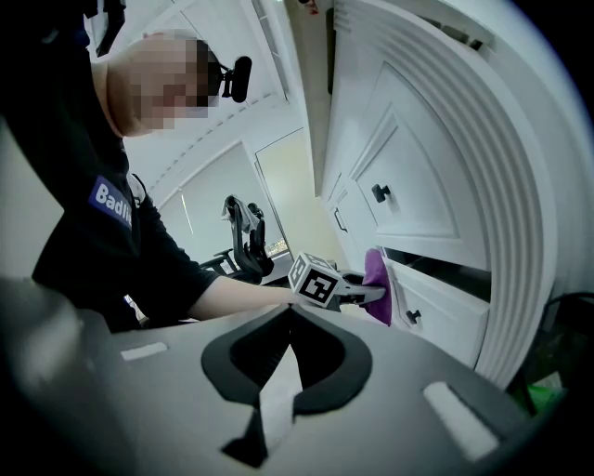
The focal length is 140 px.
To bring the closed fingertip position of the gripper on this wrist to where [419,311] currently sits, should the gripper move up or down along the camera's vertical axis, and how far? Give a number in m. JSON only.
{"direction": "down", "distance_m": 0.096}

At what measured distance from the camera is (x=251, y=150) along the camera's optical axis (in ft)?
6.765

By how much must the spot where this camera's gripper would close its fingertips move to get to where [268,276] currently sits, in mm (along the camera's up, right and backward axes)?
(-558, -405, -1928)

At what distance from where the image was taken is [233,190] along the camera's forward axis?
2.292 meters

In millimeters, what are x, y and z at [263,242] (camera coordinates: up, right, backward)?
(-80, -415, -1728)

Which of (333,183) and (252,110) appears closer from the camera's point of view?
(333,183)

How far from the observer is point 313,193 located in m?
1.385

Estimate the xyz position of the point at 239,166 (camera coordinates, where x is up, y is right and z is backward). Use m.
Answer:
(1.223, -0.999, -2.250)

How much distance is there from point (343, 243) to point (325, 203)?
29.1 cm

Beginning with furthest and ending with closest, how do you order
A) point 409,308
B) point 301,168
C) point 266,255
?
point 266,255 → point 301,168 → point 409,308

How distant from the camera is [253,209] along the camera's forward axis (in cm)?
170.2

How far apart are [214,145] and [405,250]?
3076 mm

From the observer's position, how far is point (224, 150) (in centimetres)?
217.6

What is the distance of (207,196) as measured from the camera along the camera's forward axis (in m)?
2.385

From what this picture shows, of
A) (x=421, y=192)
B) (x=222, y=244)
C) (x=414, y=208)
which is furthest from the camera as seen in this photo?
(x=222, y=244)

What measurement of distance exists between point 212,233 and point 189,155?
1.651 metres

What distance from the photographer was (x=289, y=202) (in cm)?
145.0

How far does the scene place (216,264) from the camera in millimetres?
981

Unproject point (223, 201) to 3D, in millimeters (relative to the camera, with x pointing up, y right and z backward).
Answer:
(623, -1319, -2334)

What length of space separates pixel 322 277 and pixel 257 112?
2912 millimetres

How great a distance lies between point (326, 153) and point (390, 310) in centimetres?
47.3

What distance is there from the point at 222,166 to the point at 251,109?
3.872 ft

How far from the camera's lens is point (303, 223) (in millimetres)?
1380

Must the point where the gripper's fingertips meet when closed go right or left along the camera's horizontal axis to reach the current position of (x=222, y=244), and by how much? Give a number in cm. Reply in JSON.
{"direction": "left", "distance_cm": 134.0}

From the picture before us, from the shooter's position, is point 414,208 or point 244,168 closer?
point 414,208

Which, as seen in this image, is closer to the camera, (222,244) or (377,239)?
(377,239)

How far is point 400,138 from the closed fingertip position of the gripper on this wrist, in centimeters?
21.7
